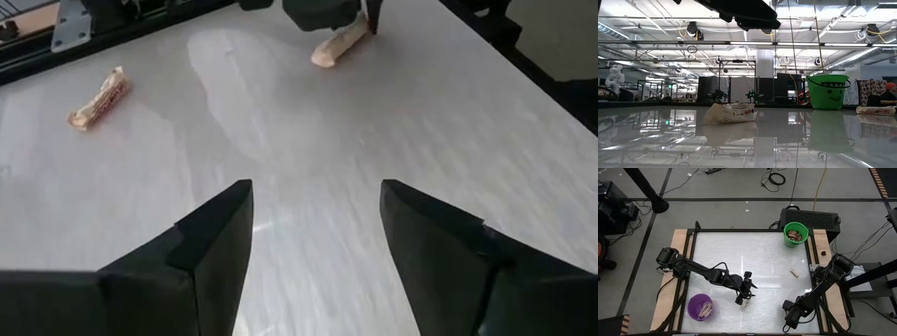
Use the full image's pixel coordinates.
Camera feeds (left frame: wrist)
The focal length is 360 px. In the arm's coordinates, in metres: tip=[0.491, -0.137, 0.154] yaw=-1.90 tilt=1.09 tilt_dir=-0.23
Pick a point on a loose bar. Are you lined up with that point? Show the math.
Loose bar: pixel (96, 99)
Where the gripper would land if lowered straight down: (349, 329)
Error right in the picture ≈ -0.232 m
Error up in the picture ≈ 0.219 m
Picture right, in the arm's axes = (cos(yaw), sin(yaw)) = (cos(-1.90), sin(-1.90)) = (-0.323, -0.946)
Picture up, in the arm's axes = (-sin(yaw), cos(yaw)) = (0.946, -0.323)
Move = error right × picture right + error up × picture up = -0.232 × (-0.323, -0.946) + 0.219 × (0.946, -0.323) = (0.282, 0.149) m
Goal = tip + move = (0.491, -0.137) + (0.282, 0.149) = (0.773, 0.012) m
Length of the move = √(0.282² + 0.149²) = 0.319 m
Lined up (within 0.02 m)? 0.319 ≥ 0.02, so no
